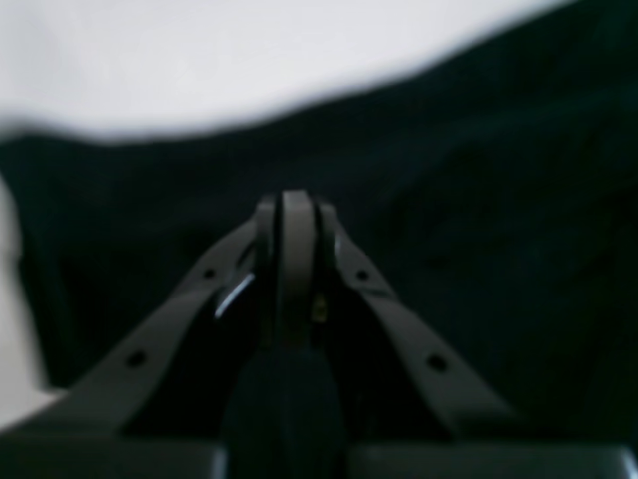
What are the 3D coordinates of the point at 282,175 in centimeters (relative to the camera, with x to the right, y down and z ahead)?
(-1.8, -3.1, 17.3)

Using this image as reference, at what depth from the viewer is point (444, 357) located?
6.5 centimetres

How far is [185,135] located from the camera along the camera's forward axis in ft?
0.596

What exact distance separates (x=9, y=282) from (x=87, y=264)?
0.162 feet

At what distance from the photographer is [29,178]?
0.182 meters

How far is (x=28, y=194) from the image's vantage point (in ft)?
0.596

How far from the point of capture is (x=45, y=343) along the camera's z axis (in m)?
0.173

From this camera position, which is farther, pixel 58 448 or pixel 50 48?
pixel 50 48

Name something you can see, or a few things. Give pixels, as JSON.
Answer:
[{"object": "T-shirt", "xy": [487, 232]}]

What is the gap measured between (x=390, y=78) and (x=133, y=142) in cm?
13.5

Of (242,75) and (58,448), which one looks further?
(242,75)

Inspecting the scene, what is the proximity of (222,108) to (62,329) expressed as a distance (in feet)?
0.456

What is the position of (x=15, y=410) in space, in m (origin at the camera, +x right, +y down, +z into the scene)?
(-0.160, 0.090, 0.174)

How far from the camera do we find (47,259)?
0.581 feet

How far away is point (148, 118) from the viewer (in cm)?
18.3

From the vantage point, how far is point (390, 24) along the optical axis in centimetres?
18.0

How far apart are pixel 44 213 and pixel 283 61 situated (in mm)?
149
